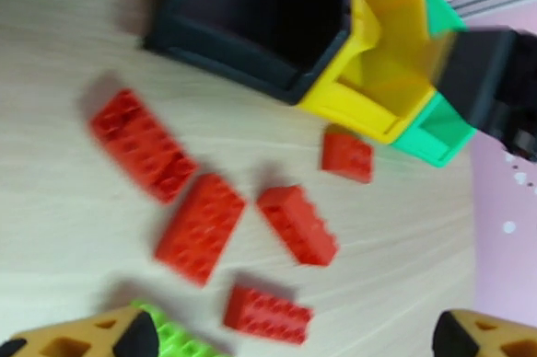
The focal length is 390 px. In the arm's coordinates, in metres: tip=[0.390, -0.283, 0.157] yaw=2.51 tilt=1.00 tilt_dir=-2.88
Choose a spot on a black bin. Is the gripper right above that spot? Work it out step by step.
Black bin: at (251, 9)
Going straight down, the gripper lands at: (111, 272)
Gap right in the image ≈ 0.088 m
Gap up in the image ≈ 0.195 m
Image right, in the arm's axes = (cos(yaw), sin(yaw)) = (cos(2.51), sin(2.51)) = (-0.807, 0.590)
Image up, in the arm's axes = (-sin(yaw), cos(yaw)) = (-0.590, -0.807)
Move = gap right × image right + gap up × image up = 0.088 × (-0.807, 0.590) + 0.195 × (-0.590, -0.807) = (-0.186, -0.105) m
Target = tip + move = (0.390, -0.283) + (-0.186, -0.105) = (0.204, -0.388) m
Distance to move = √((-0.186)² + (-0.105)²) = 0.214 m
Lined up (within 0.02 m)? 0.214 ≥ 0.02, so no
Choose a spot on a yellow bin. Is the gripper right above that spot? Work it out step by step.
Yellow bin: at (375, 87)
Going straight down, the gripper lands at: (111, 272)
Gap right in the image ≈ 0.226 m
Gap up in the image ≈ 0.163 m
Image right, in the arm's axes = (cos(yaw), sin(yaw)) = (cos(2.51), sin(2.51)) = (-0.807, 0.590)
Image up, in the arm's axes = (-sin(yaw), cos(yaw)) = (-0.590, -0.807)
Move = gap right × image right + gap up × image up = 0.226 × (-0.807, 0.590) + 0.163 × (-0.590, -0.807) = (-0.279, 0.002) m
Target = tip + move = (0.390, -0.283) + (-0.279, 0.002) = (0.111, -0.281) m
Distance to move = √((-0.279)² + 0.002²) = 0.279 m
Lined up (within 0.02 m)? 0.279 ≥ 0.02, so no
